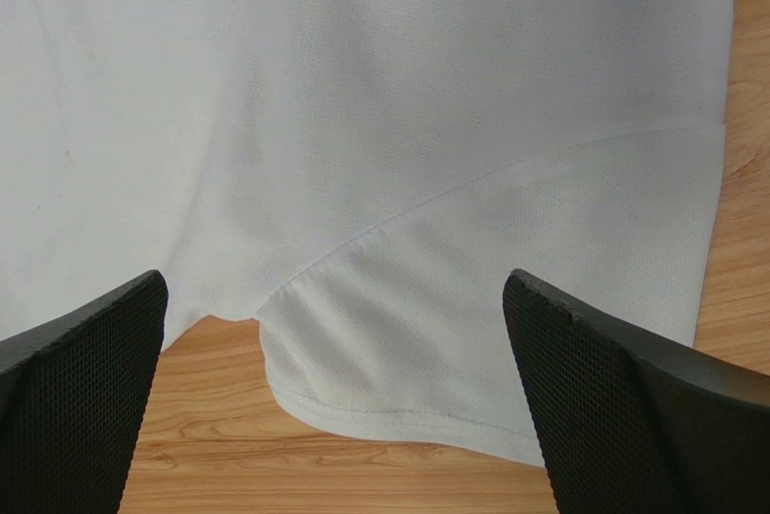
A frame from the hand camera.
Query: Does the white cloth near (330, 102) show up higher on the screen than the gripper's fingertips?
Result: Yes.
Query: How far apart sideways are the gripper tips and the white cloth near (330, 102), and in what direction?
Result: Lining my fingers up with the white cloth near (330, 102) takes a sideways move of 0.3 centimeters left.
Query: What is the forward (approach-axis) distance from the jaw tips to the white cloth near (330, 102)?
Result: The remaining forward travel before the fingers are even with the white cloth near (330, 102) is 8.5 centimeters.
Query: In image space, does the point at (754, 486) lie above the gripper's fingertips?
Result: No.
